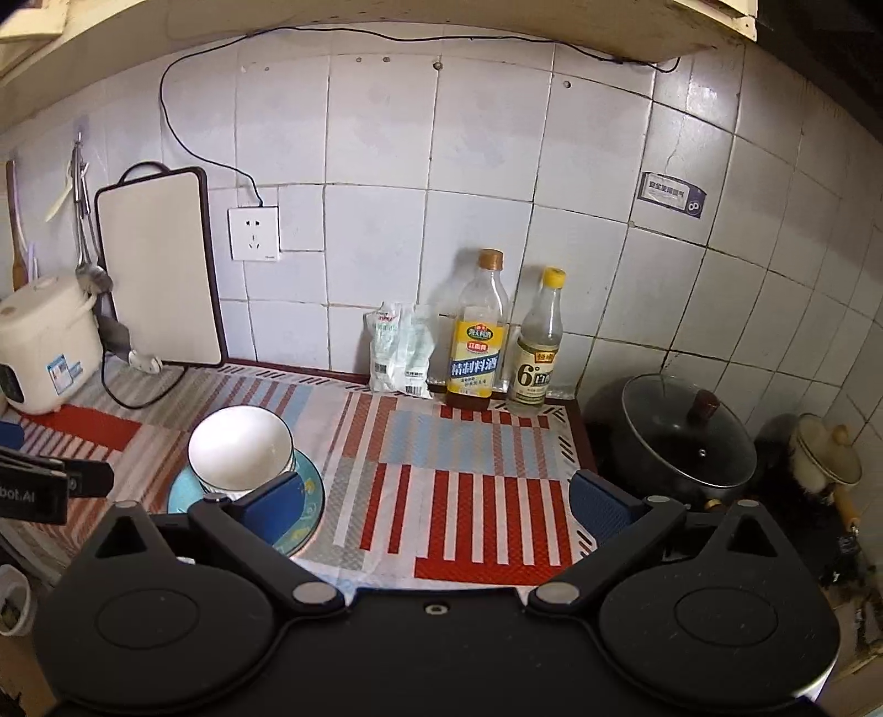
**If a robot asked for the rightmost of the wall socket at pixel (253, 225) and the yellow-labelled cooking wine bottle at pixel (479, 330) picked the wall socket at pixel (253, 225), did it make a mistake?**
yes

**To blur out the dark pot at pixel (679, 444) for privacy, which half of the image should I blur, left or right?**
right

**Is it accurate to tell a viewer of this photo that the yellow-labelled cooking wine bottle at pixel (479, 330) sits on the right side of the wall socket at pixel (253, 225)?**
yes

